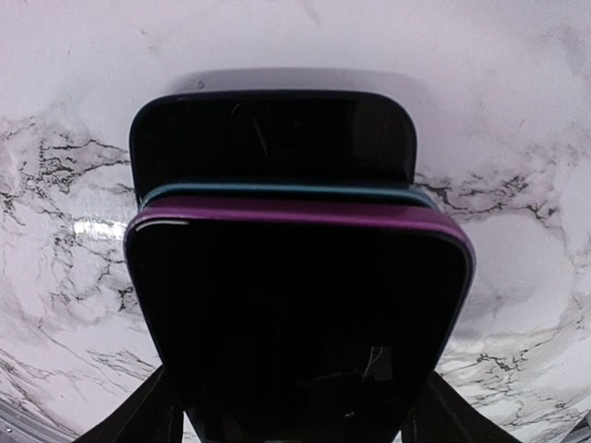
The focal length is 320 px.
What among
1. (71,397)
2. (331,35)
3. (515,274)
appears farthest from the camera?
(71,397)

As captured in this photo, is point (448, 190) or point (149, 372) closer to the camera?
point (448, 190)

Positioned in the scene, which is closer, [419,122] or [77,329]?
[419,122]

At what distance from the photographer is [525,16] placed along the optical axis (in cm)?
6.1

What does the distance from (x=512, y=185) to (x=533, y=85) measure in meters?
0.03

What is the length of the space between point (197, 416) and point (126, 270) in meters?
0.06

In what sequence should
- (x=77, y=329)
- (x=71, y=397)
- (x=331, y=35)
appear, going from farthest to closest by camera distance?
(x=71, y=397) > (x=77, y=329) > (x=331, y=35)

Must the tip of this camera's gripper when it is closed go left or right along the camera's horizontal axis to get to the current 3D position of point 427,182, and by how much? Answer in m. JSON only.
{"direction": "right", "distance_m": 0.038}

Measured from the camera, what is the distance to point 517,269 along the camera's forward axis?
0.301ft

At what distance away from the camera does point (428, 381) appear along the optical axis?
0.246ft

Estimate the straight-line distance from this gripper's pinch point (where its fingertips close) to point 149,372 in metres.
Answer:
0.07

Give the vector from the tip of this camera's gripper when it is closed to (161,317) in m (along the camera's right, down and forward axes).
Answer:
(-0.032, -0.028, -0.022)

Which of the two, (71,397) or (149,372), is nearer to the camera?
(149,372)

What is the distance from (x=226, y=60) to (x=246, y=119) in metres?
0.02

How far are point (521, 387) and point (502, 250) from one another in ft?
0.31

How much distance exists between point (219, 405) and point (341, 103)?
3.68 inches

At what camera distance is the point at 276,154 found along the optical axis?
0.238 feet

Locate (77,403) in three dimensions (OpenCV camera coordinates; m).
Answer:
(-0.131, 0.115, 0.144)

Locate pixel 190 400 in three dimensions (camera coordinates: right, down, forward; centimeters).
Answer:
(-3.1, 5.8, 8.8)

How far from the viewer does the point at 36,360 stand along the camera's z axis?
0.13 metres

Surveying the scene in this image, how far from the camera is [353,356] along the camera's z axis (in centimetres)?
7.2

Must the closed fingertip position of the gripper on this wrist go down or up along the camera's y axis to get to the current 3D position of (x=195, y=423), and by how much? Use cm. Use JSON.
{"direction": "down", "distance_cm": 2.2}

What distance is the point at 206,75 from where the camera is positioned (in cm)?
7.6

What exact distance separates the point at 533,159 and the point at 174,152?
104 mm

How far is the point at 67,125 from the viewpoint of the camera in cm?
8.2

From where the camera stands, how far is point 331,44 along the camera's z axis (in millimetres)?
71

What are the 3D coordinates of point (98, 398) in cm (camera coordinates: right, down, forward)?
(-10.6, 10.0, 13.7)
